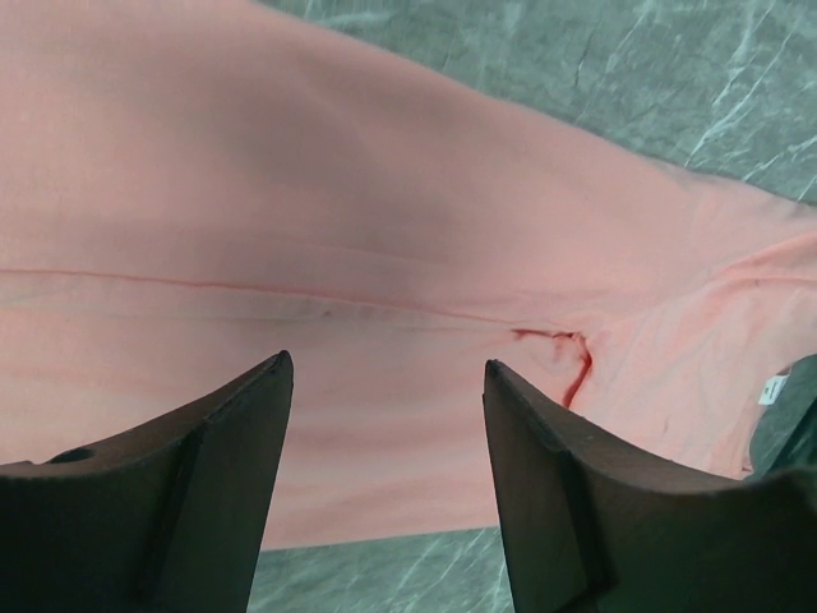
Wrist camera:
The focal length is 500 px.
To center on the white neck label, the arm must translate right.
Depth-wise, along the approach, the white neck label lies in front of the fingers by 4.9 in.
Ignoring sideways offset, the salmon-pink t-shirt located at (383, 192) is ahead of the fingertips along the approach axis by 2.8 in.
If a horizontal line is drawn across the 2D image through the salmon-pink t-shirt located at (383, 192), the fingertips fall below it.
